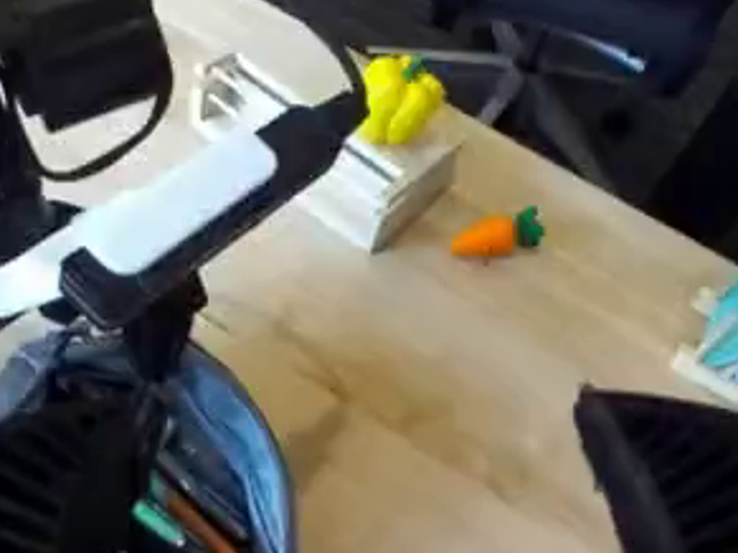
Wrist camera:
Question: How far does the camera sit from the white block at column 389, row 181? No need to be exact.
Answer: 0.70 meters

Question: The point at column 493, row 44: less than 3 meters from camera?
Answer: yes

